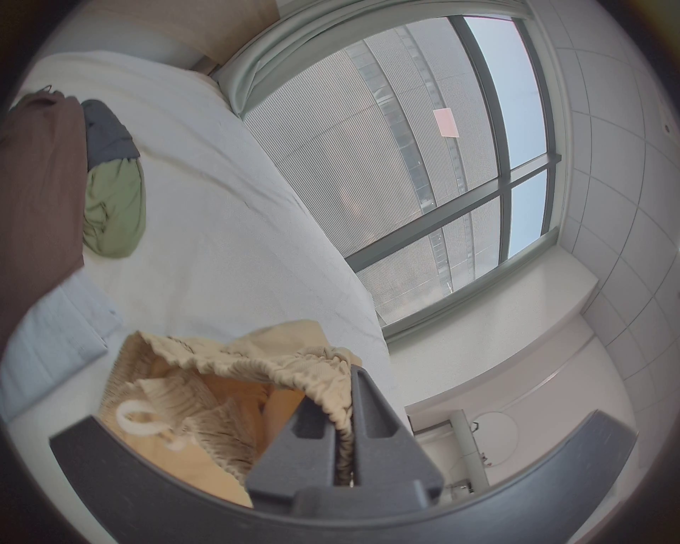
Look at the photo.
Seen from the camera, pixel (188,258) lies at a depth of 241 mm.
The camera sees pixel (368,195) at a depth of 1242 mm.
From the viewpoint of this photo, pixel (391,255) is 1486 mm away.
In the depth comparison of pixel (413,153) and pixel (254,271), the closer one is pixel (254,271).
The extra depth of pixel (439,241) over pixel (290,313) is 1026 mm.
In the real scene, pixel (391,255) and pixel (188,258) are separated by 1417 mm, point to point.
